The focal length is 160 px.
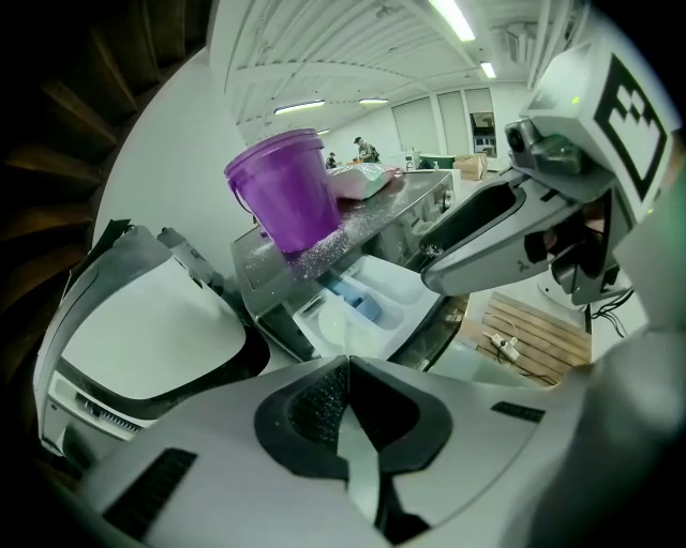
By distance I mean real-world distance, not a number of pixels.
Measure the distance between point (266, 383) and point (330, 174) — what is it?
17.52 inches

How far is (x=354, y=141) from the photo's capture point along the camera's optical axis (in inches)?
170.35

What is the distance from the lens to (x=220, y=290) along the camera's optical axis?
876 mm

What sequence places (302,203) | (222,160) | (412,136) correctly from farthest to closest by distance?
(412,136)
(222,160)
(302,203)

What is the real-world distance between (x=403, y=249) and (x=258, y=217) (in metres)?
0.251

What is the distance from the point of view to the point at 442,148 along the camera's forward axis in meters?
3.727

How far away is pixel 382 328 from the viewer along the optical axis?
0.620 feet

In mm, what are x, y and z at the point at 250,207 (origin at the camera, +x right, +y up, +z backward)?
(-148, 109, -222)

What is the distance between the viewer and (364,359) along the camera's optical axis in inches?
3.96

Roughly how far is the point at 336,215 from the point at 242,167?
16.5 centimetres

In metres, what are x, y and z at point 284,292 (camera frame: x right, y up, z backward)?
(-0.072, -0.019, -0.187)

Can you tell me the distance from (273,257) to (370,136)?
5962 millimetres

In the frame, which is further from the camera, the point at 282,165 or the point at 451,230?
the point at 282,165

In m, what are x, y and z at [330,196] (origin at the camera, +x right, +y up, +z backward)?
(-0.024, 0.137, -0.259)

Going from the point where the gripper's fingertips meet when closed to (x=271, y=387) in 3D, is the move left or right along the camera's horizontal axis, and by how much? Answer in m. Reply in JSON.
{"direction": "left", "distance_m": 0.042}

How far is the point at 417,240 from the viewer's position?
11.80 inches

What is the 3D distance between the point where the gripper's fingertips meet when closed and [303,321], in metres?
0.114

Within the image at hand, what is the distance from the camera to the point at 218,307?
38.2 centimetres

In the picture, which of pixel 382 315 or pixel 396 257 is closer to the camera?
pixel 382 315

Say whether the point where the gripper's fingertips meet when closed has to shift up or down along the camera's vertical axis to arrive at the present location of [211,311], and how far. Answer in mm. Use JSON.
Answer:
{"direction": "down", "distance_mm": 34}

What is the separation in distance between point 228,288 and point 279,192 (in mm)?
1609

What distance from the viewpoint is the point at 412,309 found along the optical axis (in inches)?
7.03

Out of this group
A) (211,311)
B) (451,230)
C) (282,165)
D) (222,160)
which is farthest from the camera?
(222,160)

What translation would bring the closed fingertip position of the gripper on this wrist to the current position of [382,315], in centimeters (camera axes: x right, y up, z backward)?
(4.0, 0.3, -9.4)

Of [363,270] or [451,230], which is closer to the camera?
[451,230]

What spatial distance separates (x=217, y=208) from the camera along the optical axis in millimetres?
1146

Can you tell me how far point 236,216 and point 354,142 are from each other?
4.998 m
